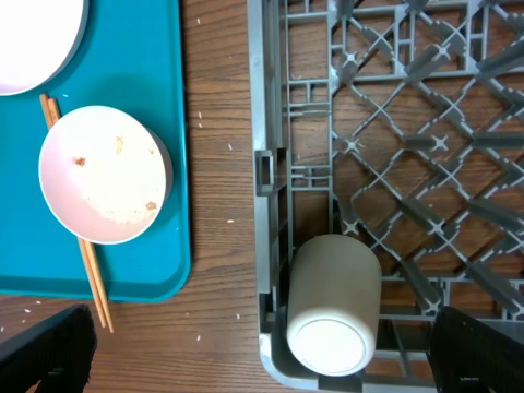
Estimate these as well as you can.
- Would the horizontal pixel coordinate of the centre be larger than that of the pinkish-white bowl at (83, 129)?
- Yes.
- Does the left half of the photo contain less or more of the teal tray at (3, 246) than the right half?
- More.
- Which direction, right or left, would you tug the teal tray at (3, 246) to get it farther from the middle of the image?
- Left.
